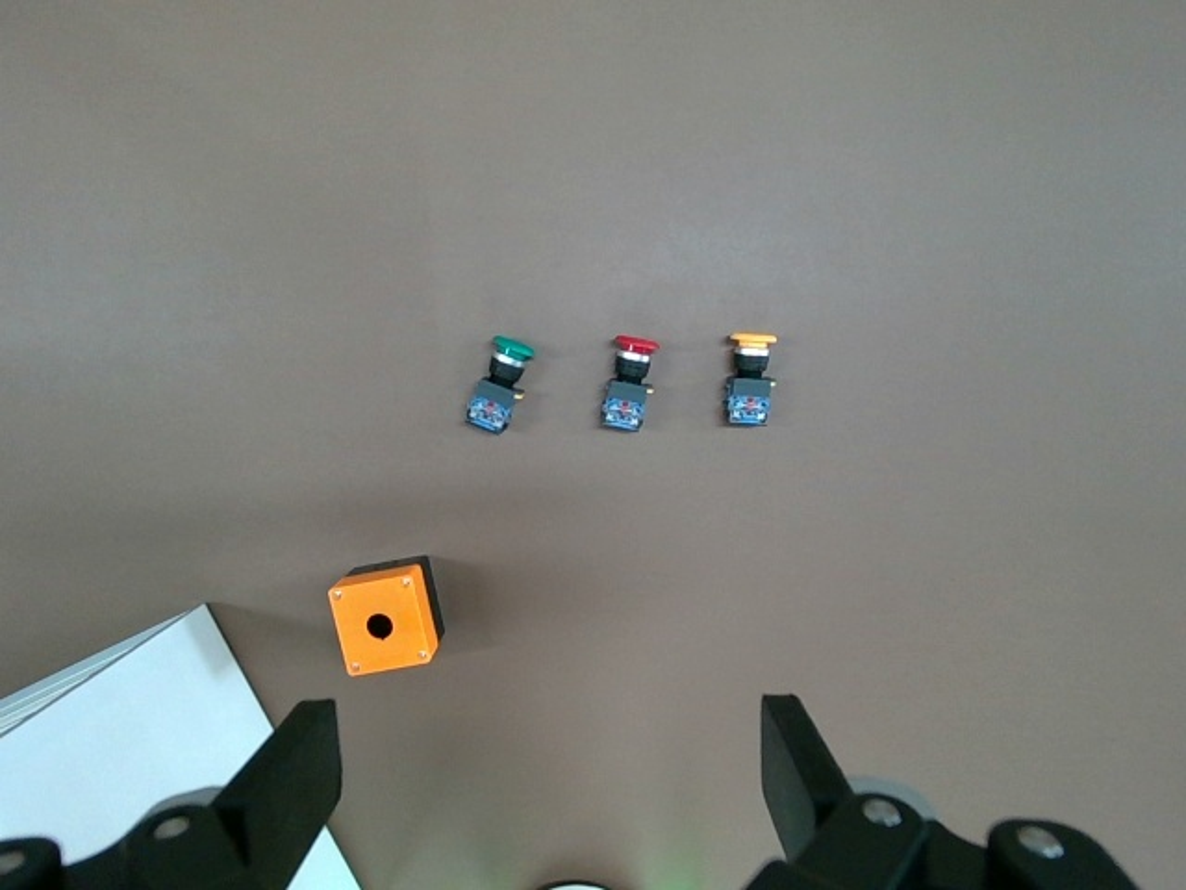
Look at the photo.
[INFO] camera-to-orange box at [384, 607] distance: 0.598 m.
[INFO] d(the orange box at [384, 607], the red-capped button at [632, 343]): 0.304 m.
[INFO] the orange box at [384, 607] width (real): 0.085 m.
